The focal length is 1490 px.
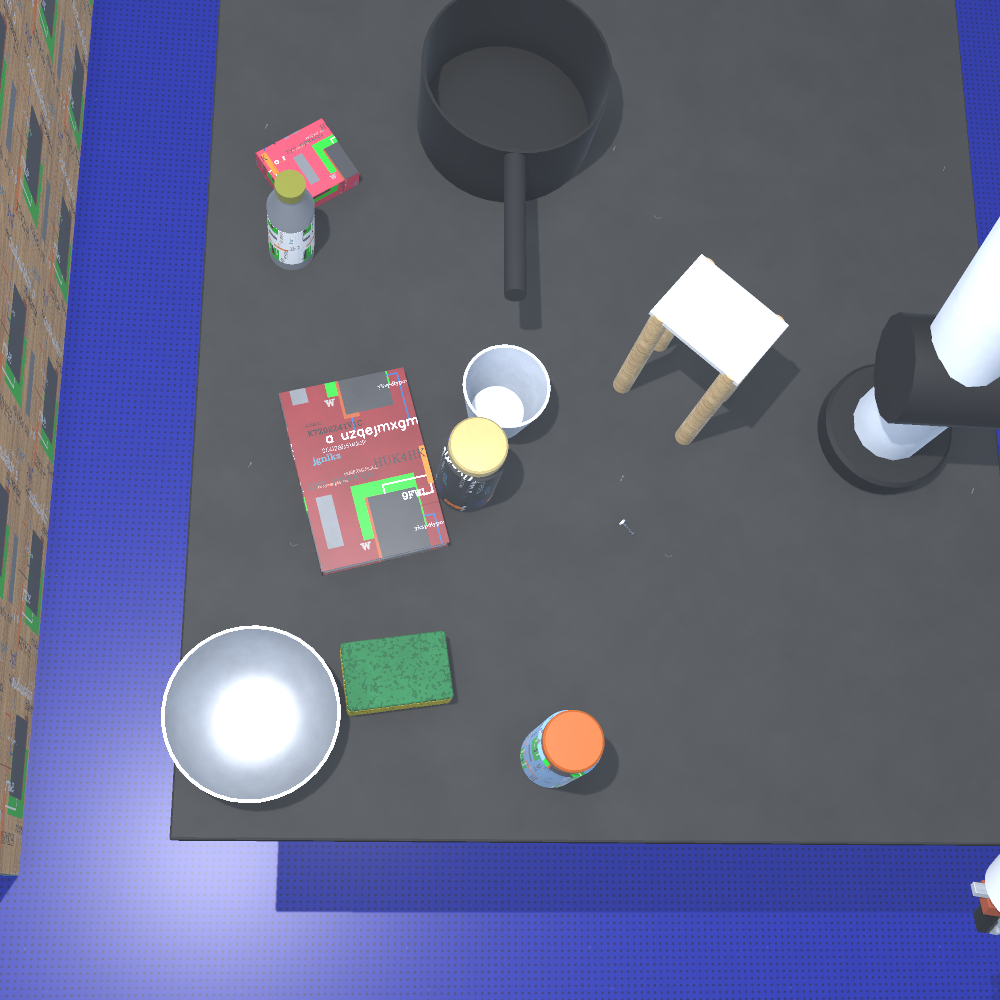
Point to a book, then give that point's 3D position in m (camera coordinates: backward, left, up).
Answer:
(363,471), at (-1.497, 0.138, 0.029)

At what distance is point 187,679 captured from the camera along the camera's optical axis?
4.606ft

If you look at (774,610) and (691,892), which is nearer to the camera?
(774,610)

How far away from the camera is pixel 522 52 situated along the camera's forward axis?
166.7 cm

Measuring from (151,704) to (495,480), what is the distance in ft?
3.537

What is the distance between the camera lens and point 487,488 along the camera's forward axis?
4.741 feet

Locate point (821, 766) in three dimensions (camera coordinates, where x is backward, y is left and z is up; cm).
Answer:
(-149.2, -32.3, -26.8)

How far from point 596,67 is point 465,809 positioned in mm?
791

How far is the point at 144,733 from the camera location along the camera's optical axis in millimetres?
2293

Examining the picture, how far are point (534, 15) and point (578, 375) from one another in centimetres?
39.6

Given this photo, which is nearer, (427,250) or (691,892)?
(427,250)

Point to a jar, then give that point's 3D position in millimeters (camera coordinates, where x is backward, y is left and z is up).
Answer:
(471, 463), at (-1394, 27, 34)

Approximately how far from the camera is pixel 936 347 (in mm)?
1360

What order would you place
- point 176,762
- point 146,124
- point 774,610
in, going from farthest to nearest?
point 146,124, point 774,610, point 176,762

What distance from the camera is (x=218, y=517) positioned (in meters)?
1.485

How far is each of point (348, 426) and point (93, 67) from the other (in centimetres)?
138.9

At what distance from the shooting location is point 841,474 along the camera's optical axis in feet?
5.154

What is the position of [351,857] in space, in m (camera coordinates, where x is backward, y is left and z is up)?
(-2.281, 0.228, -0.549)

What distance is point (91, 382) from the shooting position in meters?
2.433
